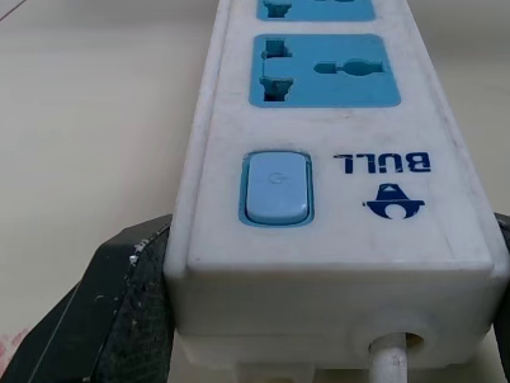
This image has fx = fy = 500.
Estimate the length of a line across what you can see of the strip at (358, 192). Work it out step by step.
Actual size ≈ 5.5 cm
Edge pixels: (184, 165), (491, 213)
Size in the image = √((491 − 184)² + (213 − 165)²) = 311 px
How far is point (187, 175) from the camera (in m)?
0.092
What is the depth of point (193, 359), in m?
0.091
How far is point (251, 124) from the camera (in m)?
0.102
